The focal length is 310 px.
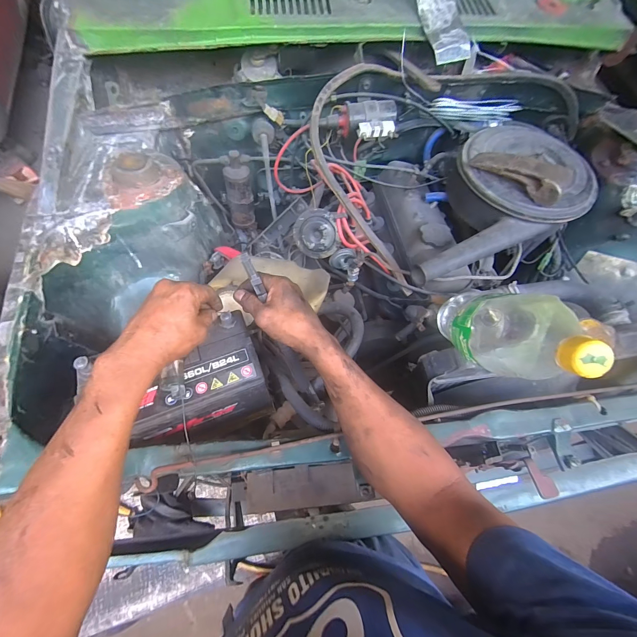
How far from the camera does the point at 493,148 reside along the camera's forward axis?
1.908ft

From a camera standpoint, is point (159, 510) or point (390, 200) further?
point (390, 200)

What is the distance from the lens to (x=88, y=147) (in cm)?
56.2

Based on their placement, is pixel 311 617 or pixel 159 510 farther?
pixel 159 510

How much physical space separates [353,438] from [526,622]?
0.200 meters

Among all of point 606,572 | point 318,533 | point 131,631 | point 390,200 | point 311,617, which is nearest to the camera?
point 311,617

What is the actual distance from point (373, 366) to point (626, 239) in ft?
1.955

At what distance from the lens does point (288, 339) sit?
38.3 centimetres

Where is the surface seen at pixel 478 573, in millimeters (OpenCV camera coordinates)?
(128, 204, 245)

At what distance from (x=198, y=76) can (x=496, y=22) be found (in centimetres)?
66.2

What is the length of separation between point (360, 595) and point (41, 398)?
0.459 m

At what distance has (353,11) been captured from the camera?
1.954 feet

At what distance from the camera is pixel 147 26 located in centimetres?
58.2

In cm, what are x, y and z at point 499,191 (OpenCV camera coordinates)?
(31.3, -22.0, 52.8)

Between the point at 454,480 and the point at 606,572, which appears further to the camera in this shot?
the point at 606,572

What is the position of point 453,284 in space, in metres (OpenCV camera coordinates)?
(0.262, -0.067, 0.591)

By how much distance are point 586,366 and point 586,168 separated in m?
0.527

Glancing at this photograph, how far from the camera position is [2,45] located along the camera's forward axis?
1288 millimetres

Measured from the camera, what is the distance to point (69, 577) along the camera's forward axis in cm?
21.6

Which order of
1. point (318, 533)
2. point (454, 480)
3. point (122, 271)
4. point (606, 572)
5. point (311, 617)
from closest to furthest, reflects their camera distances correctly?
1. point (311, 617)
2. point (454, 480)
3. point (318, 533)
4. point (122, 271)
5. point (606, 572)

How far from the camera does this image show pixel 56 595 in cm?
20.8

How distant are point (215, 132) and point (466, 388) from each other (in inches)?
29.21

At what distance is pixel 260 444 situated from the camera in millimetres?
398
